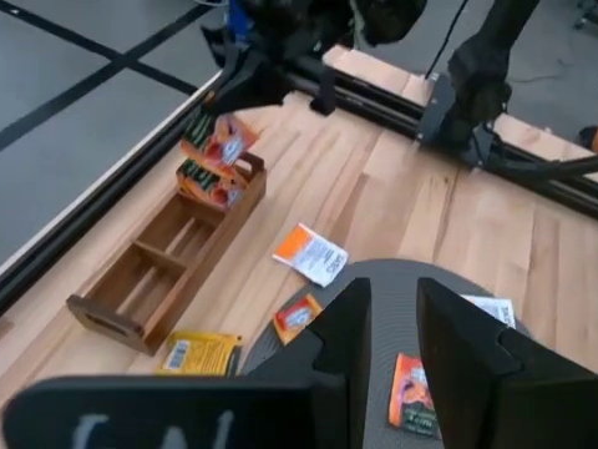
(1) What lateral offset separates the wooden tray seen at (135, 301) from the gripper's fingertips?
Solution: 24.3cm left
(2) Quick check: fingertips to the wooden tray seen at (135, 301), along the approach axis, how far?
Solution: 26.9cm
